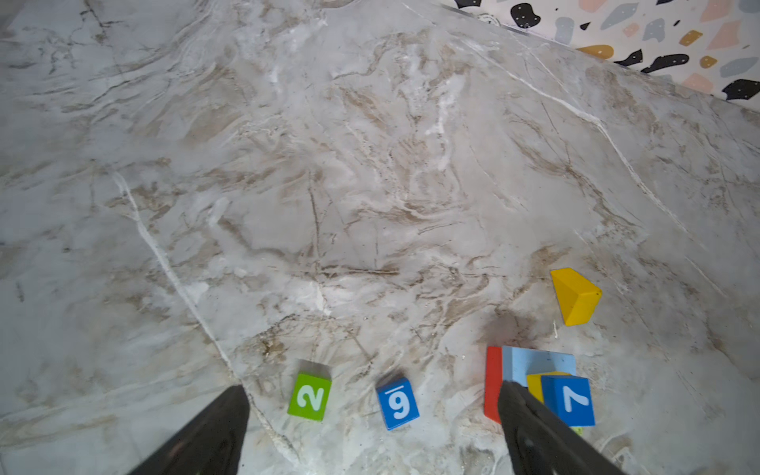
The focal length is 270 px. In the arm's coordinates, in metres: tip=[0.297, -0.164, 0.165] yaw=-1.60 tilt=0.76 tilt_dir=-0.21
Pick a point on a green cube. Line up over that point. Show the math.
Green cube: pixel (312, 388)
Going straight down, the gripper lands at: (343, 360)
Gap right in the picture ≈ -0.026 m
Gap up in the picture ≈ -0.019 m
Picture right, in the arm's axes = (cos(yaw), sin(yaw)) = (cos(-1.60), sin(-1.60)) = (-0.029, -1.000)
Picture up, in the arm's axes = (-sin(yaw), cos(yaw)) = (1.000, -0.029)
Move = gap right × picture right + gap up × picture up = -0.026 × (-0.029, -1.000) + (-0.019) × (1.000, -0.029) = (-0.018, 0.027) m
Target = tip + move = (0.297, -0.164) + (-0.018, 0.027) = (0.279, -0.137) m
Length of the move = √((-0.018)² + 0.027²) = 0.032 m
Lined up to begin with (within 0.02 m)? 0.032 ≥ 0.02, so no
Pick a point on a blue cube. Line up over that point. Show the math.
Blue cube: pixel (397, 398)
Going straight down, the gripper lands at: (343, 360)
Gap right in the picture ≈ 0.046 m
Gap up in the picture ≈ -0.028 m
Picture right, in the arm's axes = (cos(yaw), sin(yaw)) = (cos(-1.60), sin(-1.60)) = (-0.029, -1.000)
Picture up, in the arm's axes = (-sin(yaw), cos(yaw)) = (1.000, -0.029)
Move = gap right × picture right + gap up × picture up = 0.046 × (-0.029, -1.000) + (-0.028) × (1.000, -0.029) = (-0.029, -0.045) m
Target = tip + move = (0.297, -0.164) + (-0.029, -0.045) = (0.268, -0.209) m
Length of the move = √((-0.029)² + (-0.045)²) = 0.054 m
Lined up to begin with (within 0.02 m)? 0.054 ≥ 0.02, so no
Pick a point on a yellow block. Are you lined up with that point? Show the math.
Yellow block: pixel (579, 295)
Going straight down, the gripper lands at: (343, 360)
Gap right in the picture ≈ 0.234 m
Gap up in the picture ≈ 0.057 m
Picture right, in the arm's axes = (cos(yaw), sin(yaw)) = (cos(-1.60), sin(-1.60)) = (-0.029, -1.000)
Picture up, in the arm's axes = (-sin(yaw), cos(yaw)) = (1.000, -0.029)
Move = gap right × picture right + gap up × picture up = 0.234 × (-0.029, -1.000) + 0.057 × (1.000, -0.029) = (0.050, -0.236) m
Target = tip + move = (0.297, -0.164) + (0.050, -0.236) = (0.347, -0.400) m
Length of the move = √(0.050² + (-0.236)²) = 0.241 m
Lined up (within 0.02 m)? 0.241 ≥ 0.02, so no
